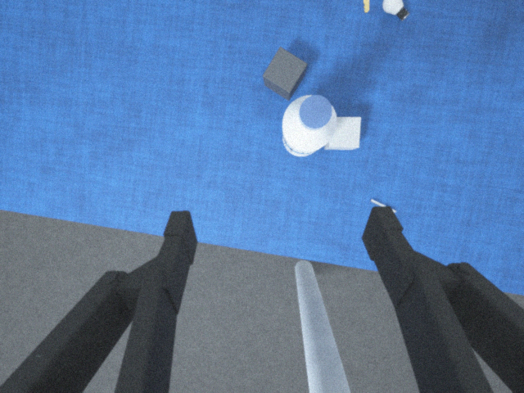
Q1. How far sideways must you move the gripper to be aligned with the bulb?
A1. Right: 7.5in.

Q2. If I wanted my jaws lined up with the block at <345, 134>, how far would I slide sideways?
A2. Right: 4.6in.

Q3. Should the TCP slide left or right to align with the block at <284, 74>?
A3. Right.

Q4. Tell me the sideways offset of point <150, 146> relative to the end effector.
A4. Left: 7.6in.

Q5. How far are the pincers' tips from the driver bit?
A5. 13.3in.

